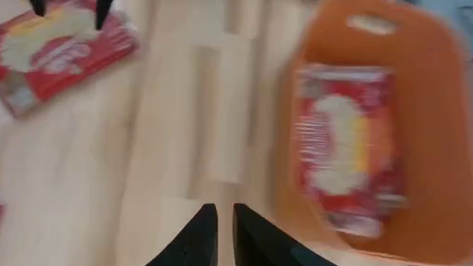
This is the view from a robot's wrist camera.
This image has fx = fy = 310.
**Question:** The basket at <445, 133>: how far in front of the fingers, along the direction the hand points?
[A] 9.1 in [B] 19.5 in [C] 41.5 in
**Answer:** A

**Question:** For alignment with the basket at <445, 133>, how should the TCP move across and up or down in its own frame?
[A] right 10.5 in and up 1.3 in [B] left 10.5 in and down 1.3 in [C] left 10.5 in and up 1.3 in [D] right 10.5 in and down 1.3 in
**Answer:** D

